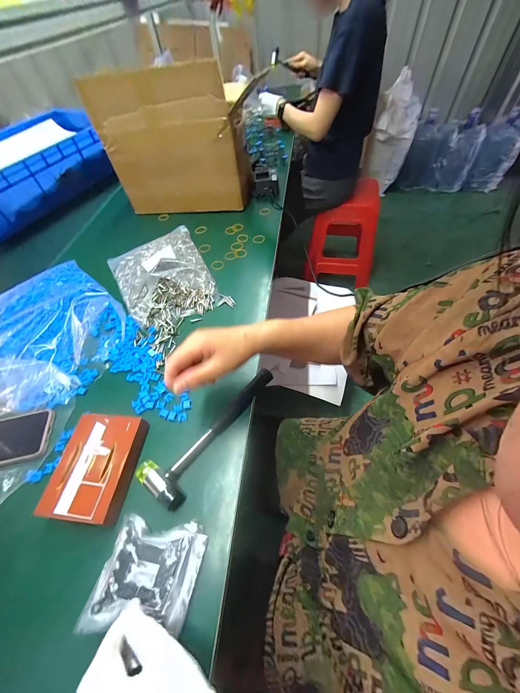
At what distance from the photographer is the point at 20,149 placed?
3.719 ft

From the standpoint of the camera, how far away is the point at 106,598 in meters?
0.30

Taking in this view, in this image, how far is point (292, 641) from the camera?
397 millimetres

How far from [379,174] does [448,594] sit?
2.66 metres

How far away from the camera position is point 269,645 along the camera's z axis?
403mm

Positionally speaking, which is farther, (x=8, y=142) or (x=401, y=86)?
(x=401, y=86)

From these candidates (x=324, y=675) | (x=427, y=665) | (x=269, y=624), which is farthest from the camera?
(x=269, y=624)

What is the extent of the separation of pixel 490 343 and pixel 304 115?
3.887ft

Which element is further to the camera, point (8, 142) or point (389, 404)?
point (8, 142)

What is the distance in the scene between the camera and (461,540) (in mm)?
178

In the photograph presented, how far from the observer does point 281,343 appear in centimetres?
38.4

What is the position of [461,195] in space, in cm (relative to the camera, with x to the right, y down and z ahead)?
(164.0, -122.9, 215.8)

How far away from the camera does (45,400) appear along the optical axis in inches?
18.62

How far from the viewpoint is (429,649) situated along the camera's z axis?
0.19 meters

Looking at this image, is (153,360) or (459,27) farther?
(459,27)

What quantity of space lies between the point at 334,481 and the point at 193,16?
2240 mm

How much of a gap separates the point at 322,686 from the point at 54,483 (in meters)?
0.47

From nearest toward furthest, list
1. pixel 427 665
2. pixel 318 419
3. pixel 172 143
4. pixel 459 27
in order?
pixel 427 665 → pixel 318 419 → pixel 172 143 → pixel 459 27

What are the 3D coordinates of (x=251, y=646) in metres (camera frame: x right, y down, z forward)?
(-0.016, 0.548, 0.484)

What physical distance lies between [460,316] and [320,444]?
0.36 m

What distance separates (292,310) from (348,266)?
1.931 ft

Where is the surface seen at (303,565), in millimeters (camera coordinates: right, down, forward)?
(69, 349, 423)

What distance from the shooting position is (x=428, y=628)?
0.642 feet
